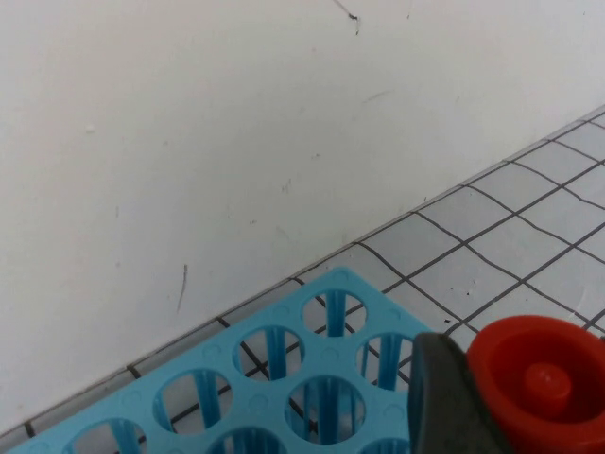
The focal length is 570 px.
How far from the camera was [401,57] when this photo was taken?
315 mm

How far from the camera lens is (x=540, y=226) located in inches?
16.68

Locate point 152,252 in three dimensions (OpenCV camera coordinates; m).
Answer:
(-0.071, 0.009, 0.272)

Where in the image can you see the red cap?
(538, 383)

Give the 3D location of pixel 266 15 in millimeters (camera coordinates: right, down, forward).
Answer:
(-16, -92, 245)

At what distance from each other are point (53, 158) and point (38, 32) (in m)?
0.047

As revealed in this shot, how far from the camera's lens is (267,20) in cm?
24.7

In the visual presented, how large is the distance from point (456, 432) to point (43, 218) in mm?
199

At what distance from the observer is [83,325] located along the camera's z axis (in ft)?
0.885

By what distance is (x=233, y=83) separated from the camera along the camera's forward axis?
0.828ft

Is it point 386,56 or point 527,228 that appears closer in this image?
point 386,56

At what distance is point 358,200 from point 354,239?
3.9 cm

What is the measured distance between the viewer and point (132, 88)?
0.737 feet

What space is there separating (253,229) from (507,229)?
0.208 metres

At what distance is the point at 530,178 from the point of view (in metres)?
0.467

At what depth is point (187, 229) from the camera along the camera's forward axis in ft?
0.914

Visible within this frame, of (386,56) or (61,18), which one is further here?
(386,56)

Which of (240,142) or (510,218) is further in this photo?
(510,218)
